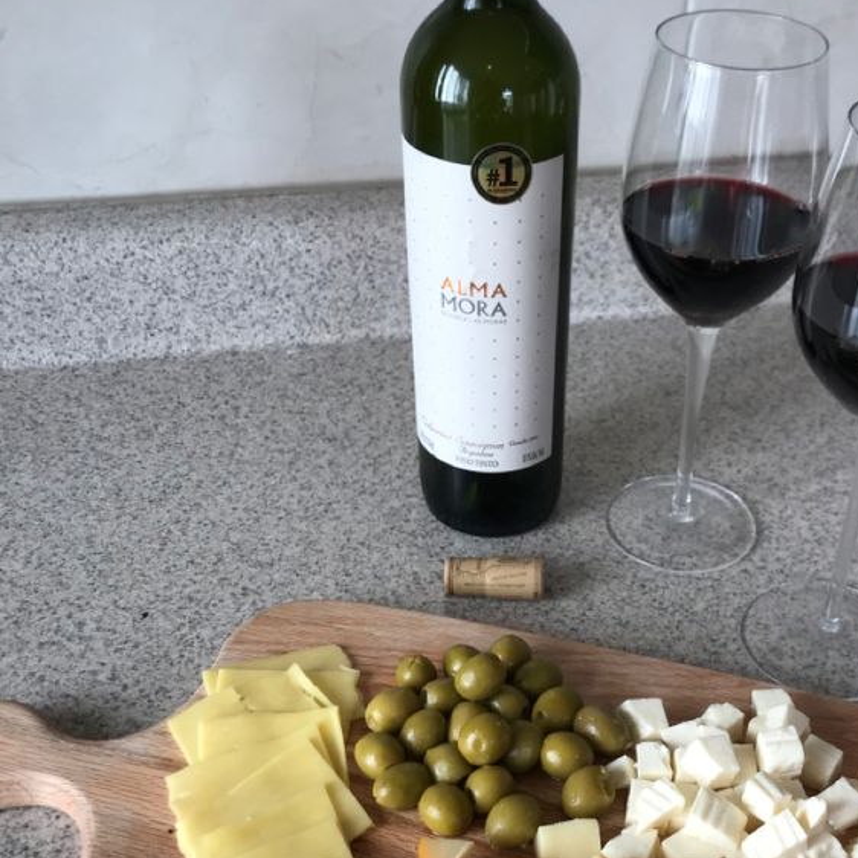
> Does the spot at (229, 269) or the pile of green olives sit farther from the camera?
The spot at (229, 269).
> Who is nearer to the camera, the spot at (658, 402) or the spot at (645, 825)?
The spot at (645, 825).
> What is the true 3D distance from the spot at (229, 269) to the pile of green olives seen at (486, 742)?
0.321 m.
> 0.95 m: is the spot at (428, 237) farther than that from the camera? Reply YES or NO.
NO.
